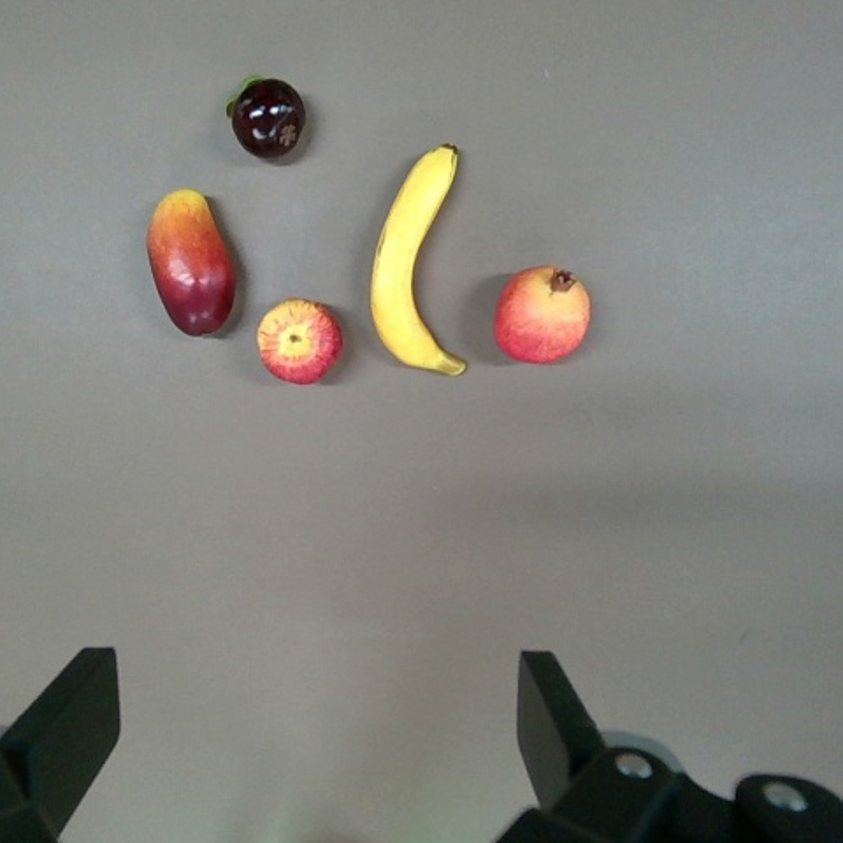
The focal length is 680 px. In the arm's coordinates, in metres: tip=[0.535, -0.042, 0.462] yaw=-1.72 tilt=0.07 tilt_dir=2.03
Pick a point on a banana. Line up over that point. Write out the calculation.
Banana: at (403, 332)
Spot straight below the gripper: (378, 431)
Offset right in the image: about 0.023 m
Offset up in the image: about 0.089 m
Image right, in the arm's axes = (cos(yaw), sin(yaw)) = (cos(-1.72), sin(-1.72)) = (-0.149, -0.989)
Image up, in the arm's axes = (-sin(yaw), cos(yaw)) = (0.989, -0.149)
Move = offset right * image right + offset up * image up = 0.023 * (-0.149, -0.989) + 0.089 * (0.989, -0.149) = (0.085, -0.036) m
New position = tip + move = (0.535, -0.042) + (0.085, -0.036) = (0.620, -0.078) m
Distance to move = sqrt(0.085^2 + (-0.036)^2) = 0.092 m
Lined up before moving (within 0.02 m)? 0.092 >= 0.02, so no
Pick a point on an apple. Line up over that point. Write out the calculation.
Apple: at (543, 308)
Spot straight below the gripper: (378, 431)
Offset right in the image: about 0.132 m
Offset up in the image: about 0.107 m
Image right, in the arm's axes = (cos(yaw), sin(yaw)) = (cos(-1.72), sin(-1.72)) = (-0.149, -0.989)
Image up, in the arm's axes = (-sin(yaw), cos(yaw)) = (0.989, -0.149)
Move = offset right * image right + offset up * image up = 0.132 * (-0.149, -0.989) + 0.107 * (0.989, -0.149) = (0.086, -0.146) m
New position = tip + move = (0.535, -0.042) + (0.086, -0.146) = (0.621, -0.188) m
Distance to move = sqrt(0.086^2 + (-0.146)^2) = 0.169 m
Lined up before moving (within 0.02 m)? 0.169 >= 0.02, so no
